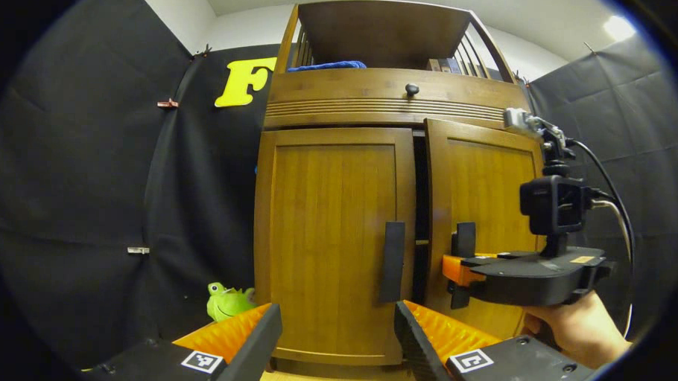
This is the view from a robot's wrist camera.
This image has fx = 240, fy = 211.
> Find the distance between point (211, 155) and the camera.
About 90.8 cm from the camera.
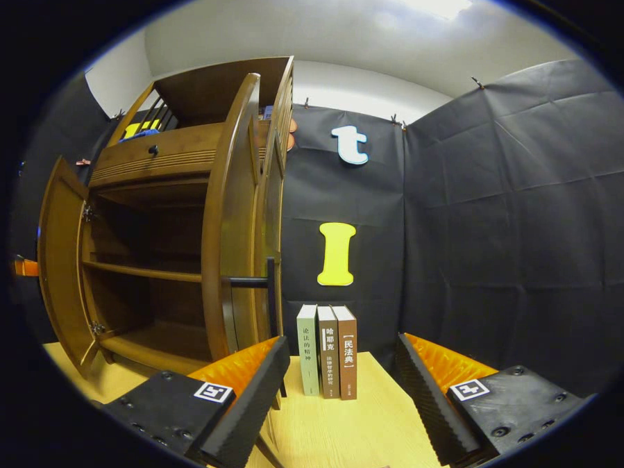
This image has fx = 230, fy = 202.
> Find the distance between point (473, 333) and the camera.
About 58.0 cm from the camera.
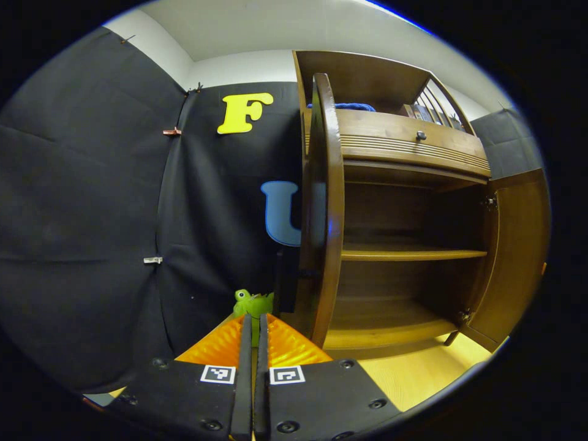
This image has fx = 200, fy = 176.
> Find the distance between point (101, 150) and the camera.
About 38.3 cm from the camera.
